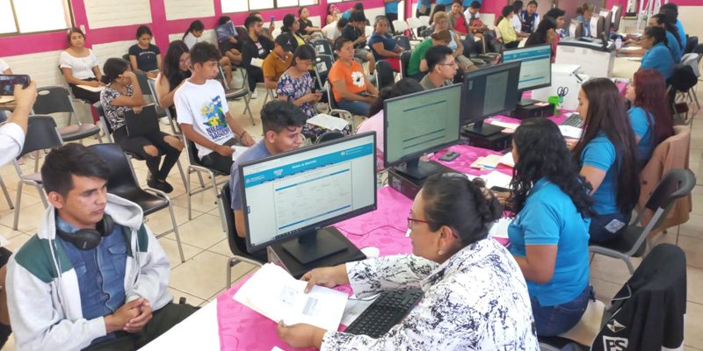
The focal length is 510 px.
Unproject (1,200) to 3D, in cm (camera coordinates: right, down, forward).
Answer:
(-300, 21, 438)

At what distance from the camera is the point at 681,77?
5.57m

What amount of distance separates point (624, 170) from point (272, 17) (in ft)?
26.0

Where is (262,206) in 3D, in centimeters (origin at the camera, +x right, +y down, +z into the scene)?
(-31, 11, 176)

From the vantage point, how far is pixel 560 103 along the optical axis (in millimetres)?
4152

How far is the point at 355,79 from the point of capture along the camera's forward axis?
5.25 metres

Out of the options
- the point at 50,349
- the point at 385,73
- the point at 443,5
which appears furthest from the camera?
the point at 443,5

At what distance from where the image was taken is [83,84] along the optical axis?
5.96 metres

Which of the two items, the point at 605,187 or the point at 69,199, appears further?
the point at 605,187

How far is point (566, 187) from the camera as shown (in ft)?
6.15

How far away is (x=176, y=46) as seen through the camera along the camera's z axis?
4.62 metres

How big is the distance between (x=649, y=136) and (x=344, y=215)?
2183mm

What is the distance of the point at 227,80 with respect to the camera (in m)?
7.48

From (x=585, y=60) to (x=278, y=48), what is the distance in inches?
128

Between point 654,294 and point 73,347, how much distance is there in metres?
1.77

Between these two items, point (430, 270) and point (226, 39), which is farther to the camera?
point (226, 39)

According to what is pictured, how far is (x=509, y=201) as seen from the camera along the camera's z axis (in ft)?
7.39

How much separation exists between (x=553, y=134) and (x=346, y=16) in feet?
29.4

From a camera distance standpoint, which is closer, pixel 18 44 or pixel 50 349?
pixel 50 349

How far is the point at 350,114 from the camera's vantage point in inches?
199

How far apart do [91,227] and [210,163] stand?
6.53 feet

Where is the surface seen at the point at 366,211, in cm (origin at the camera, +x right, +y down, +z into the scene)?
(6, 14, 208)

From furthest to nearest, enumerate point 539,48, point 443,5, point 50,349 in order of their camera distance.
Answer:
point 443,5 → point 539,48 → point 50,349
